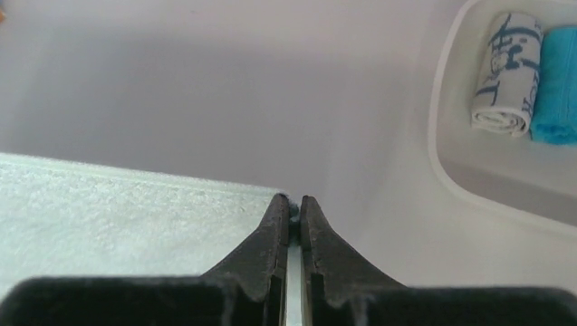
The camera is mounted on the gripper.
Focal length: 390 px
1. Which has the lower depth value, the mint cloth located at (67,221) or the surface at (491,31)?
The mint cloth located at (67,221) is the nearer one.
2. Which is nearer to us in this shot, the surface at (389,21) or the surface at (185,250)?
Should be the surface at (185,250).
3. How far off is the surface at (338,168) from whoever took this picture, in inches? A rough figure will do.
The camera is 19 inches from the surface at (338,168).
4. Could you work out the distance between the mint cloth located at (67,221) and the surface at (389,21), in inches? A rough figure will do.
Just about 18 inches.
5. From the camera, how far is the surface at (306,138), in inches? A rough figure will do.
It's 19 inches away.
